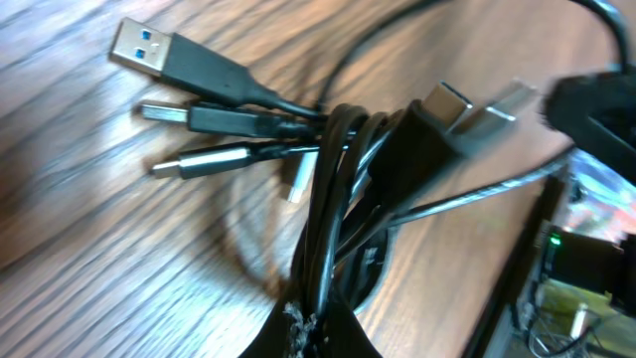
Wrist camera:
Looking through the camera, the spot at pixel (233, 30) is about 11.6 centimeters away.
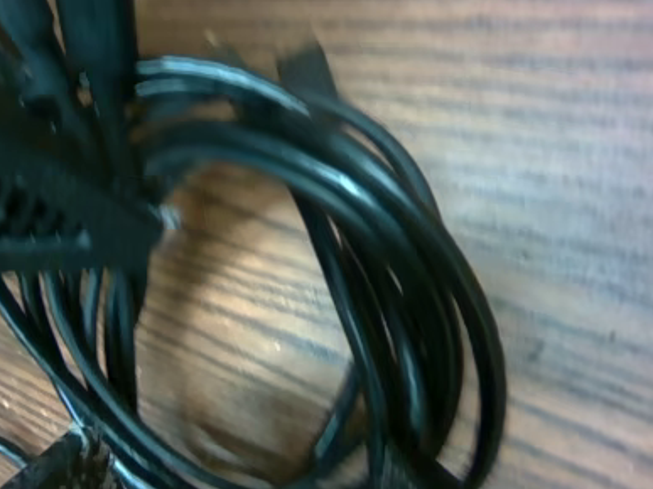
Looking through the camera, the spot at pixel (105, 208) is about 10.5 centimeters away.
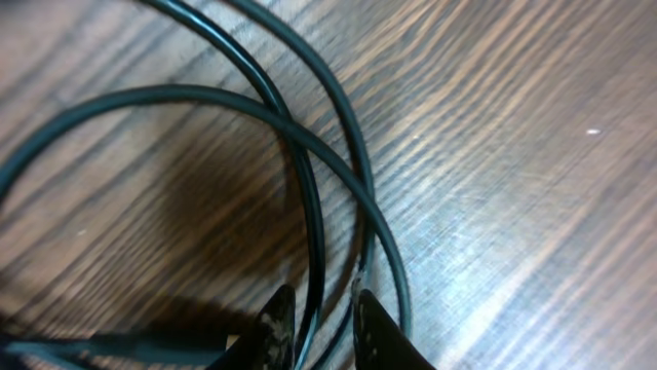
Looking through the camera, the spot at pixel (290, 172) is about 10.1 centimeters away.
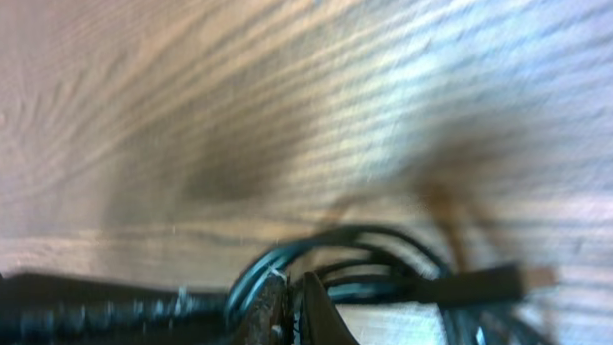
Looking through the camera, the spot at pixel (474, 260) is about 13.5 centimeters away.
